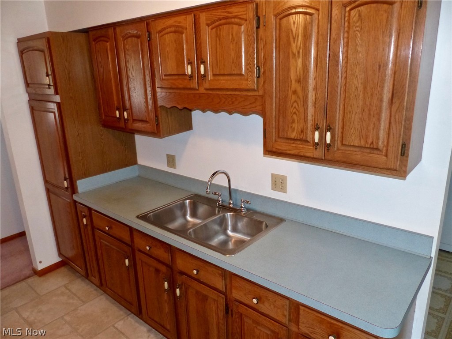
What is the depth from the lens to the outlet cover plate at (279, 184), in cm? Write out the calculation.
Edge pixels: (279, 174), (279, 192)
Real size across the view ≈ 11.4 cm
Apparent size = 192 - 174 = 18 px
Focal length ≈ 330 px
Depth = focal length · real size / apparent size = 330 · 11.4 / 18 = 209.0 cm
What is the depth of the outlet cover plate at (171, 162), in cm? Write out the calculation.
Edge pixels: (170, 154), (171, 168)
Real size across the view ≈ 11.9 cm
Apparent size = √((171 - 170)² + (168 - 154)²) = 14 px
Depth = focal length · real size / apparent size = 330 · 11.9 / 14 = 280.5 cm
